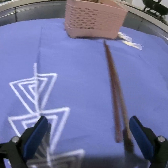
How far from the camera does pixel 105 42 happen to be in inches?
10.52

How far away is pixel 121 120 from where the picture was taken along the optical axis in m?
0.140

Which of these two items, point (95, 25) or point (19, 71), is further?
point (95, 25)

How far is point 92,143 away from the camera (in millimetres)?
115

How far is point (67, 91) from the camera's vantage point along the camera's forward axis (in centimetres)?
15.4

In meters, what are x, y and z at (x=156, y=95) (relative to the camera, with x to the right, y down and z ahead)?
(0.152, 0.022, 0.182)

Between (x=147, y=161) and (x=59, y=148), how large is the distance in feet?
0.435

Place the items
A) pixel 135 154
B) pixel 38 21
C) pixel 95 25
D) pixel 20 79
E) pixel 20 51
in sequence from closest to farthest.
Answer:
1. pixel 135 154
2. pixel 20 79
3. pixel 20 51
4. pixel 95 25
5. pixel 38 21

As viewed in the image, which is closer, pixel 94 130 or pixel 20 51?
pixel 94 130

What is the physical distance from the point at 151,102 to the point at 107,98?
3.71 inches

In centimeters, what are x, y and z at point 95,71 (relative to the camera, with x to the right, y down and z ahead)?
(2.1, -2.2, 19.0)

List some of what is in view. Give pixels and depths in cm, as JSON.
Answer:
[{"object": "pink perforated basket", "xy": [95, 20], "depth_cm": 23.3}, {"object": "blue printed cloth", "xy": [80, 64], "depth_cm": 19.4}]

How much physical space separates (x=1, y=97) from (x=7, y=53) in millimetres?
122

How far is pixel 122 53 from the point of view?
251 mm

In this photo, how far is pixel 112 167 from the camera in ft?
0.321

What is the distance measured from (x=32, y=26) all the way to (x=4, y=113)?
0.317 meters

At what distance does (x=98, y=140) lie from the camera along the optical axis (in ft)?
0.388

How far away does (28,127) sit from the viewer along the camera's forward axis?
11.2 centimetres
